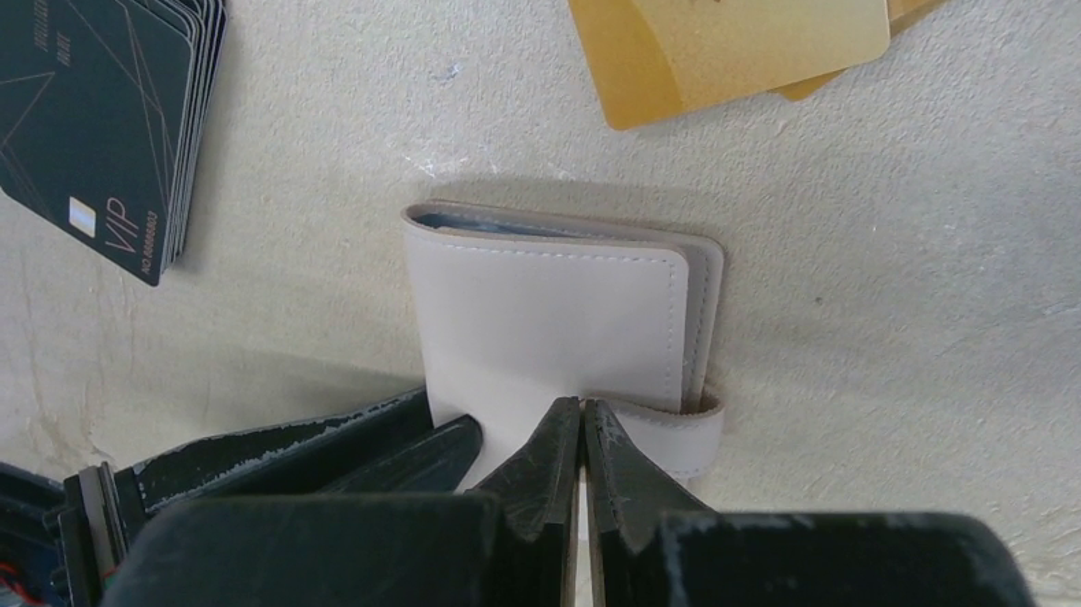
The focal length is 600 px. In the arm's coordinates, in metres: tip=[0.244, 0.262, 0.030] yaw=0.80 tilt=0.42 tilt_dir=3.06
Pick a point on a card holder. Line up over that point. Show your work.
Card holder: pixel (566, 303)
Where the gripper would land: (608, 366)
Offset right in the picture ~ -0.007 m
Offset up in the picture ~ 0.026 m
Picture right, in the arm's axes = (cos(yaw), sin(yaw)) = (cos(0.80), sin(0.80)) = (0.697, 0.717)
Picture up, in the arm's axes = (-sin(yaw), cos(yaw)) = (-0.717, 0.697)
Move = offset right * picture right + offset up * picture up = -0.007 * (0.697, 0.717) + 0.026 * (-0.717, 0.697) = (-0.024, 0.013) m
New position = tip + move = (0.244, 0.262) + (-0.024, 0.013) = (0.220, 0.275) m
Distance to move = sqrt((-0.024)**2 + 0.013**2) = 0.027 m
Lined up already (within 0.02 m)? 0.027 >= 0.02, so no
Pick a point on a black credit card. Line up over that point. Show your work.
Black credit card: pixel (110, 37)
Where the gripper would land: (608, 366)
Offset right in the picture ~ -0.122 m
Offset up in the picture ~ 0.084 m
Picture right, in the arm's axes = (cos(yaw), sin(yaw)) = (cos(0.80), sin(0.80)) = (0.697, 0.717)
Picture up, in the arm's axes = (-sin(yaw), cos(yaw)) = (-0.717, 0.697)
Move = offset right * picture right + offset up * picture up = -0.122 * (0.697, 0.717) + 0.084 * (-0.717, 0.697) = (-0.145, -0.029) m
New position = tip + move = (0.244, 0.262) + (-0.145, -0.029) = (0.099, 0.233) m
Distance to move = sqrt((-0.145)**2 + (-0.029)**2) = 0.148 m
Lined up already (within 0.02 m)? 0.148 >= 0.02, so no
